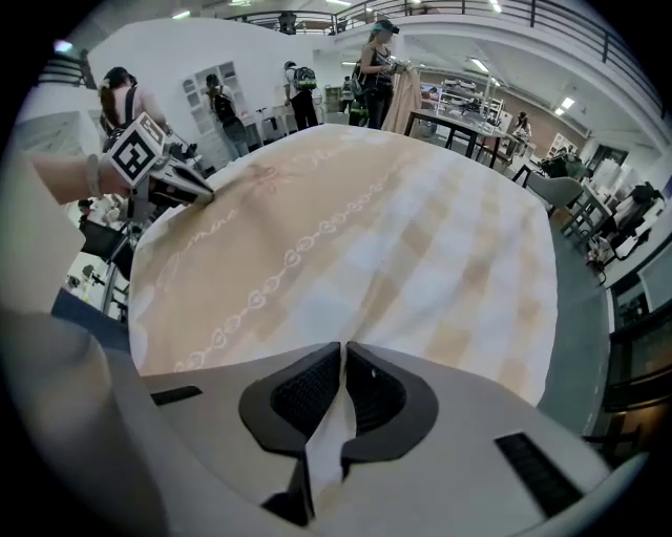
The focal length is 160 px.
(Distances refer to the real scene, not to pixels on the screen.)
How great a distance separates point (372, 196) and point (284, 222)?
122mm

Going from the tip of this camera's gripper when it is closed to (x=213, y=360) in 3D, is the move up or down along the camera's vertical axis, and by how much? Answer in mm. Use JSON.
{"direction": "down", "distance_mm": 36}

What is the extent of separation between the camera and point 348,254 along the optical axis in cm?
16.0

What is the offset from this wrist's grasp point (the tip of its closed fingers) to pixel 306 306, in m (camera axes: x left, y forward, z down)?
(0.027, 0.030, -0.018)

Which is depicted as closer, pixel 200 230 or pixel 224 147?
pixel 200 230

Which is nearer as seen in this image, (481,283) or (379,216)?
(481,283)

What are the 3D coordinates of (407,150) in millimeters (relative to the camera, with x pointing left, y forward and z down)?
(-141, 289, -259)

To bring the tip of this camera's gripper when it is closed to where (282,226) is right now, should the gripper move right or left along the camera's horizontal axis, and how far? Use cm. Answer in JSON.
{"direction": "left", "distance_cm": 6.9}

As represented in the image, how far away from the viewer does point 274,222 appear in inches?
7.50

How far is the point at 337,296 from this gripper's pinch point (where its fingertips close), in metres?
0.043

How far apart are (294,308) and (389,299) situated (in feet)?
0.277

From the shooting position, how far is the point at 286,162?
0.283 metres

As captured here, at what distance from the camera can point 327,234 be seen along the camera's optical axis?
0.572 feet

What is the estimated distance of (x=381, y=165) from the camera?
0.251 m

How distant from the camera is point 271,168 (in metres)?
0.274

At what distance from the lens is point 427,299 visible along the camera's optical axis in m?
0.131

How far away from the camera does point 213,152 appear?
1.958m

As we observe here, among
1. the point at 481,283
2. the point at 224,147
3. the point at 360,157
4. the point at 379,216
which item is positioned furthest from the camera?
the point at 224,147

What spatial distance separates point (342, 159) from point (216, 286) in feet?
0.968

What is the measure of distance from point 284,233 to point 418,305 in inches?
6.46

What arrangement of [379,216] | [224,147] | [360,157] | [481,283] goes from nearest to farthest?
1. [481,283]
2. [379,216]
3. [360,157]
4. [224,147]

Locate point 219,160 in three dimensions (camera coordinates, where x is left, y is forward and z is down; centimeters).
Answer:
(227.9, 213.0, -195.7)

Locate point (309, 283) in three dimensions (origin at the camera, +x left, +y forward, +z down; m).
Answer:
(0.033, 0.147, 0.016)

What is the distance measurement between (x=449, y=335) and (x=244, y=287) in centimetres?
20.0

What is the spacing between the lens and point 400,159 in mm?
262

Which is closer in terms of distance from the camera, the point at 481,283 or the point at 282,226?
the point at 481,283

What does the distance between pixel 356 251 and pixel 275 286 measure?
0.089m
